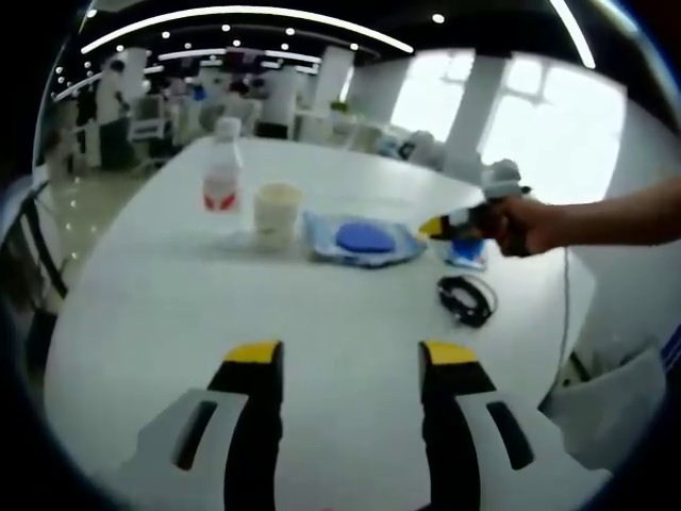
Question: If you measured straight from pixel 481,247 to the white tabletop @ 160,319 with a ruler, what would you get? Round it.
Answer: 0.6 m

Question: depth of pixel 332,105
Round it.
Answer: 3.0 m

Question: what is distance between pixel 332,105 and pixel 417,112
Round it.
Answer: 1.5 m

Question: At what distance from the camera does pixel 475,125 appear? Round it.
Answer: 2.3 m

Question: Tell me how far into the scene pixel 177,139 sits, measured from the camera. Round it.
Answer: 2.1 m

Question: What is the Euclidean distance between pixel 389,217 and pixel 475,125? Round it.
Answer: 2.8 m

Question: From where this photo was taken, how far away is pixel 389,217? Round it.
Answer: 0.5 m

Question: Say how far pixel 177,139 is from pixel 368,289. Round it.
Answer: 3.3 m

